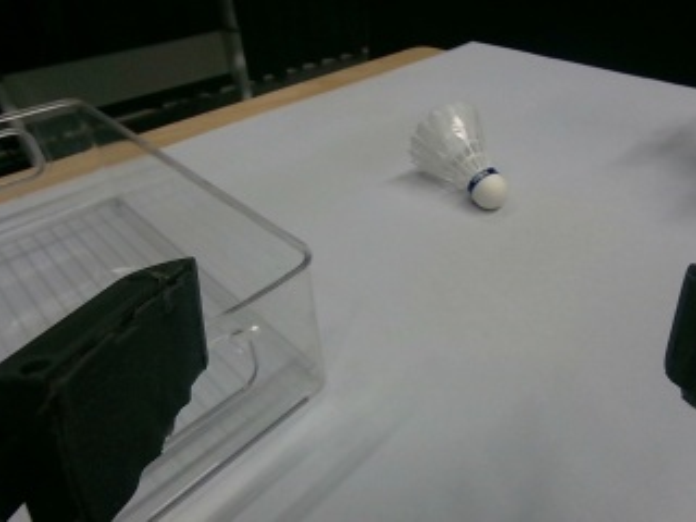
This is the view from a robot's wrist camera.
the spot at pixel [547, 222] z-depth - 0.323 metres
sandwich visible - no
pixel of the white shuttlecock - [457, 153]
